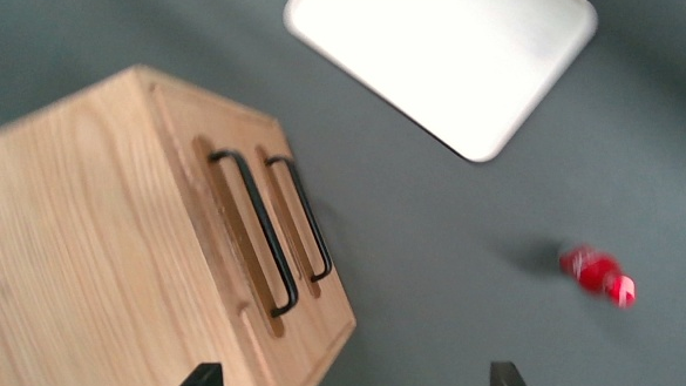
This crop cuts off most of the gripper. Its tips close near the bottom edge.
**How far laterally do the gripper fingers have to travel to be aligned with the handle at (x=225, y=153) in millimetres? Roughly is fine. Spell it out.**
Left: one hundred forty millimetres.

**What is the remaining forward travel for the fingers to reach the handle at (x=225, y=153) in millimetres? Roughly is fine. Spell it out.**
Two hundred eighty-nine millimetres.

